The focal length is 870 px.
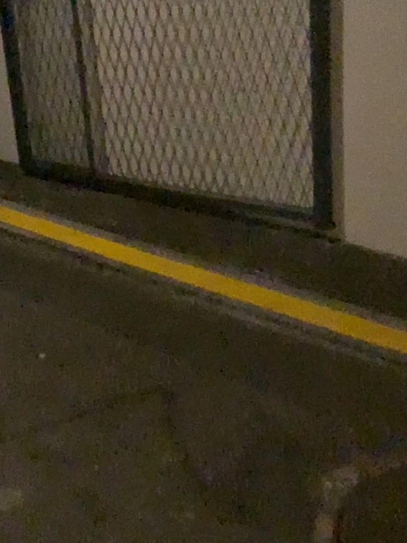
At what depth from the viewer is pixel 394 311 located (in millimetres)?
3355

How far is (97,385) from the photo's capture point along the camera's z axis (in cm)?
304

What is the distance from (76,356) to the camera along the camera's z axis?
325cm

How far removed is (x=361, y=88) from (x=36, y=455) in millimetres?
2067

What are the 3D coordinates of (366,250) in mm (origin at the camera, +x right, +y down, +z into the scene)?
(729, -98, 3884)

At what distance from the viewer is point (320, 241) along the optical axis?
3997 millimetres

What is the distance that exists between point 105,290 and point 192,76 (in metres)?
1.27

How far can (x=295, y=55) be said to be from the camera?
3.86m

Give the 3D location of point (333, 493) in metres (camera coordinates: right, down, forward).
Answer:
(0.35, 0.61, 2.39)

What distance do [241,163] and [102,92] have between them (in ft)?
3.54

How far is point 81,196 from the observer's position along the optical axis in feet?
16.3

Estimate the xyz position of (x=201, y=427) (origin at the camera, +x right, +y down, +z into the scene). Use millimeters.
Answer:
(-8, 491, 2758)

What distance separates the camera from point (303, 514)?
232cm

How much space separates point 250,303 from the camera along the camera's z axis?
3519mm

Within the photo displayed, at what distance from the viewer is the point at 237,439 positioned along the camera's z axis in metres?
2.68
